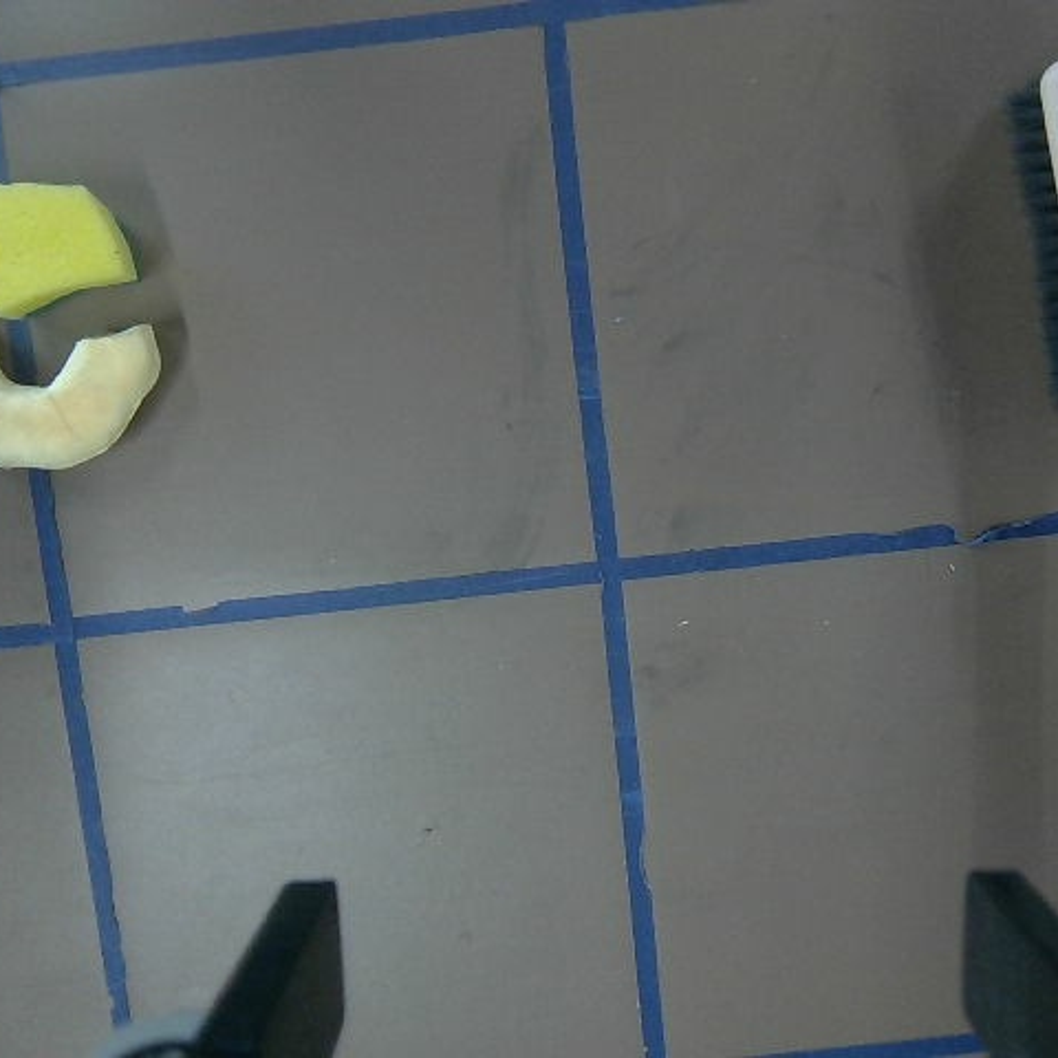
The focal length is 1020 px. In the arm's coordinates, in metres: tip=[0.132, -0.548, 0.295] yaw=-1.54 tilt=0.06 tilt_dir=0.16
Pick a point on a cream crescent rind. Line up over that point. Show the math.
Cream crescent rind: pixel (29, 395)
Going straight down, the gripper lands at: (606, 635)
Gap right in the image ≈ -0.240 m
Gap up in the image ≈ 0.108 m
Image right, in the arm's axes = (cos(yaw), sin(yaw)) = (cos(-1.54), sin(-1.54)) = (0.031, -1.000)
Image up, in the arm's axes = (-sin(yaw), cos(yaw)) = (1.000, 0.031)
Move = gap right × image right + gap up × image up = -0.240 × (0.031, -1.000) + 0.108 × (1.000, 0.031) = (0.101, 0.243) m
New position = tip + move = (0.132, -0.548) + (0.101, 0.243) = (0.233, -0.305) m
Length of the move = √(0.101² + 0.243²) = 0.263 m
Already lined up (within 0.02 m)? 0.263 ≥ 0.02, so no
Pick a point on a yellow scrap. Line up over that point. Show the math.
Yellow scrap: pixel (36, 245)
Going straight down, the gripper lands at: (606, 635)
Gap right in the image ≈ -0.231 m
Gap up in the image ≈ 0.168 m
Image right, in the arm's axes = (cos(yaw), sin(yaw)) = (cos(-1.54), sin(-1.54)) = (0.031, -1.000)
Image up, in the arm's axes = (-sin(yaw), cos(yaw)) = (1.000, 0.031)
Move = gap right × image right + gap up × image up = -0.231 × (0.031, -1.000) + 0.168 × (1.000, 0.031) = (0.161, 0.236) m
New position = tip + move = (0.132, -0.548) + (0.161, 0.236) = (0.293, -0.312) m
Length of the move = √(0.161² + 0.236²) = 0.286 m
Already lined up (within 0.02 m)? 0.286 ≥ 0.02, so no
